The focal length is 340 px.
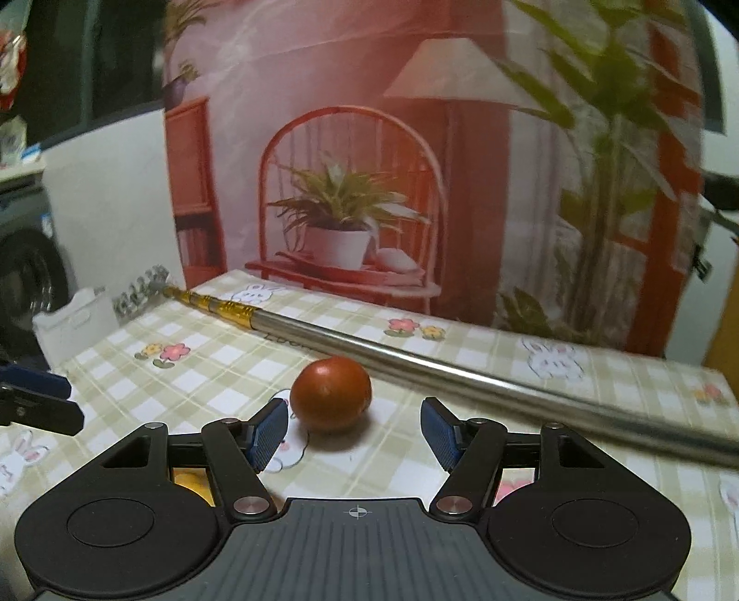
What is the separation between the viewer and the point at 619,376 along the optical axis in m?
0.331

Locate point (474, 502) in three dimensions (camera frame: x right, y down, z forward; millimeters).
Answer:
(23, 35, 58)

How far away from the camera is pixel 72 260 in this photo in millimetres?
1154

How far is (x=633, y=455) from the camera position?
222mm

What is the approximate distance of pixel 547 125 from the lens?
442 mm

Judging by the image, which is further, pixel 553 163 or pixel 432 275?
pixel 432 275

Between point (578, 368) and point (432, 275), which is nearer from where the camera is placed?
point (578, 368)

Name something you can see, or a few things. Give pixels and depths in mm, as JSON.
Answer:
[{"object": "white bin", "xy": [74, 318], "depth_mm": 928}]

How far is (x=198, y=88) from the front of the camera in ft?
2.135

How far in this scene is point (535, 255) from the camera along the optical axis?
557 millimetres

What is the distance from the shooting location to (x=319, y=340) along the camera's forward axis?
0.398 meters

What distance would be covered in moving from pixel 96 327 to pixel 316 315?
39.91 inches

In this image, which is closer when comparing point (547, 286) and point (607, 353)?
point (607, 353)

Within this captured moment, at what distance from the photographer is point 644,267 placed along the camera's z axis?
45.6cm

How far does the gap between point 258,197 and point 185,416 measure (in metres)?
0.574

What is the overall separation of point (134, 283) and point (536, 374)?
0.775 m

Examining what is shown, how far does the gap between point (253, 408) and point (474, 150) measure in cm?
53.0

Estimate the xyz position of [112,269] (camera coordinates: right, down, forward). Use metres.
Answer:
(-1.049, -0.233, 1.222)
